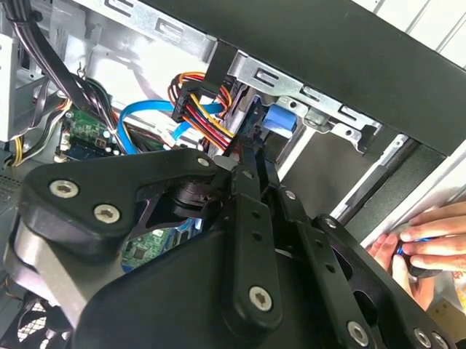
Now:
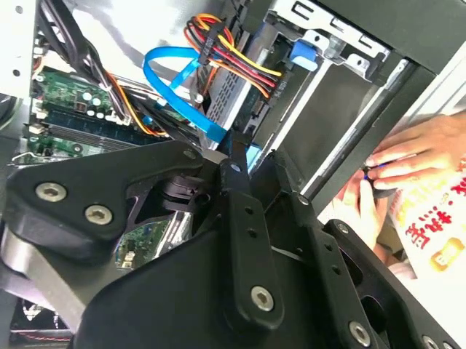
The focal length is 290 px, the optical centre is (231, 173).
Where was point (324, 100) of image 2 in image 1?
[331, 164]
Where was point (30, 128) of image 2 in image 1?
[55, 157]
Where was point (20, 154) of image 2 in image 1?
hidden
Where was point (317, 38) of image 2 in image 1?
[293, 105]
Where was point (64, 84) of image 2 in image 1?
[89, 122]
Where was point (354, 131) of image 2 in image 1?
[345, 207]
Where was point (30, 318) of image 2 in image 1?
[20, 340]
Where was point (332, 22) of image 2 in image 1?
[303, 91]
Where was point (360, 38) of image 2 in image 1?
[340, 109]
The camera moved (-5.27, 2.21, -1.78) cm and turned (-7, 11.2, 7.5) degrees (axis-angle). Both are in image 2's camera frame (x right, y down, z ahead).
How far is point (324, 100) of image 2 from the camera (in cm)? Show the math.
In image 1: (331, 164)
Lens distortion: small
With the camera's turn undone = (331, 164) rotated by (7, -11.2, -7.5) degrees = (268, 120)
Disparity in x = 268 - 324 = -56 px
Pixels from centre = 268 - 231 = 37 px
Depth = (focal length * move right - pixels from centre * move ahead) / disparity = (290 * (-5.27) - 37 * (-1.78)) / (-56) = (-1528.3 - (-65.86)) / (-56) = -1462.44 / (-56) = 26.1 cm
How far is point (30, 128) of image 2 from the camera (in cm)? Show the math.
In image 1: (55, 157)
Lens distortion: small
With the camera's turn undone = (55, 157) rotated by (7, -11.2, -7.5) degrees = (-40, 147)
Disparity in x = -40 - 30 = -70 px
Pixels from centre = -40 - 231 = -271 px
Depth = (focal length * move right - pixels from centre * move ahead) / disparity = (290 * (-5.27) - (-271) * (-1.78)) / (-70) = (-1528.3 - 482.38) / (-70) = -2010.68 / (-70) = 28.7 cm
